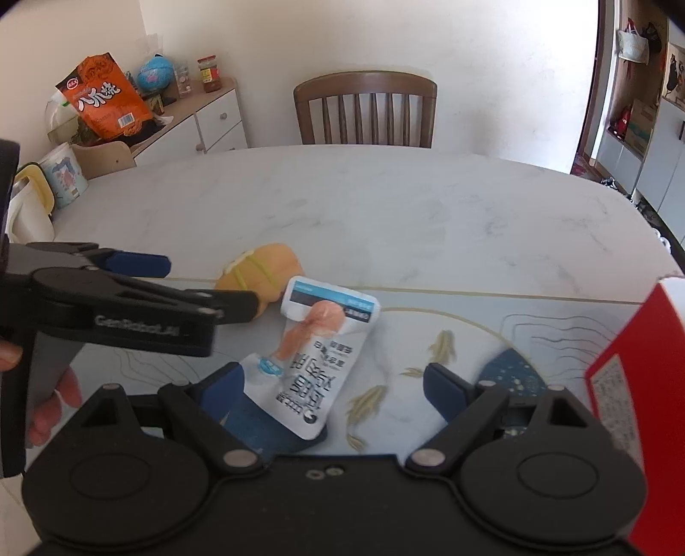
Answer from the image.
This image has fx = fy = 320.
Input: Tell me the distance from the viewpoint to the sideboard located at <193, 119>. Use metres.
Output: 0.74 metres
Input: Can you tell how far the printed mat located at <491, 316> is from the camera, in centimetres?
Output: 24 centimetres
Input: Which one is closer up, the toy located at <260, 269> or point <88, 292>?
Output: point <88, 292>
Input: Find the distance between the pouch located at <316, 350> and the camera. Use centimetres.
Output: 22 centimetres
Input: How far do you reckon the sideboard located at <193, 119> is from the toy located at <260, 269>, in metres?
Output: 0.78 metres
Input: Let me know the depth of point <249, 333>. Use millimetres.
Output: 251 millimetres
